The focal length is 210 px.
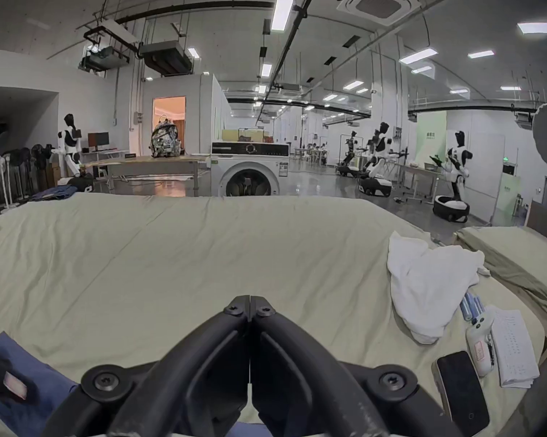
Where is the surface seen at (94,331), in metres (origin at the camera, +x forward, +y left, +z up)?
(0.213, 0.279, -0.191)

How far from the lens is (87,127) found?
3.532m

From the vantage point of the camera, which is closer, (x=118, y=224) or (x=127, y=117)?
(x=118, y=224)

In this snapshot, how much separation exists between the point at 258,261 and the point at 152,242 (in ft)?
0.976

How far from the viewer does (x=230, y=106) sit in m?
7.199

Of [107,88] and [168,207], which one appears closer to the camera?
[168,207]

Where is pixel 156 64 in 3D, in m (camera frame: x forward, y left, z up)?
(3.878, 3.047, 4.173)

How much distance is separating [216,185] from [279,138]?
654.3 centimetres

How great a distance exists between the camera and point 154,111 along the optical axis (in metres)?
5.347

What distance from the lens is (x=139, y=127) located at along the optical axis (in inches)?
202.10

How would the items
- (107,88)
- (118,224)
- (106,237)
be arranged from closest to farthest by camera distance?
(106,237) → (118,224) → (107,88)

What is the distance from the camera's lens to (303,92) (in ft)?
24.128

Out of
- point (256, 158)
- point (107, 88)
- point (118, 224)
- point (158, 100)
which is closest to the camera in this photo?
point (118, 224)

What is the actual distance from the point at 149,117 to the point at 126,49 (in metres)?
2.406

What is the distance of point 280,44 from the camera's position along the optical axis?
19.952 ft

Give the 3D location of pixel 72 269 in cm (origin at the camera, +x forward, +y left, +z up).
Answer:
(31.5, 46.0, -13.0)

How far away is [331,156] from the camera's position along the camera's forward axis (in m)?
7.259

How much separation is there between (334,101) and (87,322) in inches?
353.51

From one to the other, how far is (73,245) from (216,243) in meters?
0.433

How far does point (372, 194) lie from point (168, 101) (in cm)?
656.3

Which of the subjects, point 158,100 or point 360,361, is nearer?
point 360,361

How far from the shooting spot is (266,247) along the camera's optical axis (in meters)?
0.542

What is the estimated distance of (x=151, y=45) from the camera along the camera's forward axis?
129.61 inches
